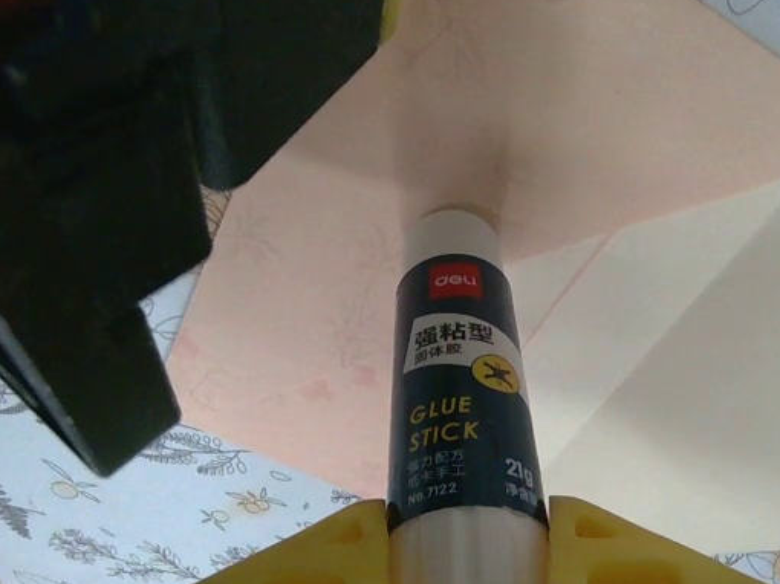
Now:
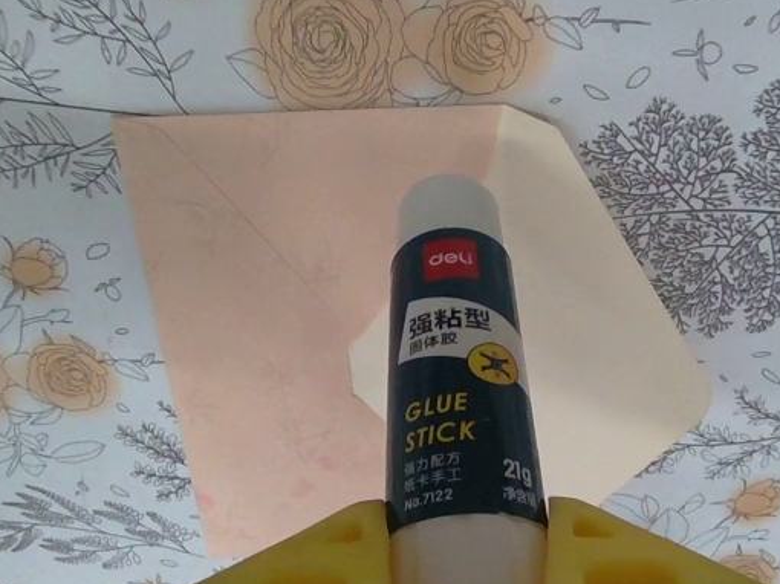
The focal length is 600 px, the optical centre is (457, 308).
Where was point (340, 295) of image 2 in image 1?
[605, 157]
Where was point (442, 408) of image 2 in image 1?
moved
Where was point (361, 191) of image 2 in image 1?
[685, 2]
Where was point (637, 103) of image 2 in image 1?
out of view
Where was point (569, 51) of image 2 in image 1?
out of view
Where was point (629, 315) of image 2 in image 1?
out of view
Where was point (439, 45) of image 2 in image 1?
out of view
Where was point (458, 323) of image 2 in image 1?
moved
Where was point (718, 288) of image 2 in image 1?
out of view
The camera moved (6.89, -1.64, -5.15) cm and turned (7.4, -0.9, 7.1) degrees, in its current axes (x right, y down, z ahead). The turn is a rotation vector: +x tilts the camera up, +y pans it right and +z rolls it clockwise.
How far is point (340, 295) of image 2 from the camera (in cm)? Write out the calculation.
Same point in image 1: (605, 157)
Lens distortion: small
Without the rotation = (605, 157) rotated by (-7.4, 0.9, -7.1) degrees = (596, 219)
Disparity in x = 596 - 340 = 256 px
Pixels from centre = 596 - 457 = 139 px
Depth = (focal length * move right - pixels from centre * move ahead) / disparity = (600 * 6.89 - 139 * (-5.15)) / 256 = (4134 - (-715.85)) / 256 = 4849.85 / 256 = 18.9 cm
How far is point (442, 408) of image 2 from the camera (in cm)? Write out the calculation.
Same point in image 1: it moved, so can't triangulate
Depth by eye ≈ 9.0 cm
